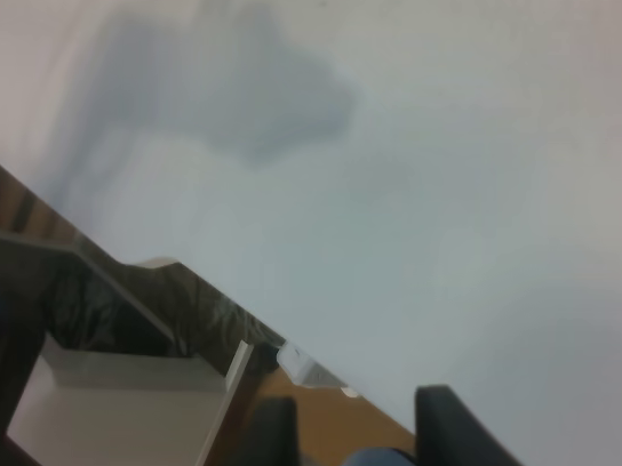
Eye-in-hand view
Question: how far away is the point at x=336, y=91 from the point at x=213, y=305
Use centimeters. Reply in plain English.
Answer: Between the point at x=213, y=305 and the point at x=336, y=91, the distance is 64.2 cm.

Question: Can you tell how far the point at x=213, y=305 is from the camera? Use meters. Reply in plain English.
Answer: The camera sees the point at x=213, y=305 at a depth of 0.890 m.

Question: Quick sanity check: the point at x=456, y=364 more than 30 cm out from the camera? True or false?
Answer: False

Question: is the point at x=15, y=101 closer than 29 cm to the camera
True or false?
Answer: False

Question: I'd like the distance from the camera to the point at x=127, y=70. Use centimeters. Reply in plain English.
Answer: The point at x=127, y=70 sits 39.0 cm from the camera.

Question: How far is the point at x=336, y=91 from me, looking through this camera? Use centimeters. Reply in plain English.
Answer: The point at x=336, y=91 sits 28.2 cm from the camera.

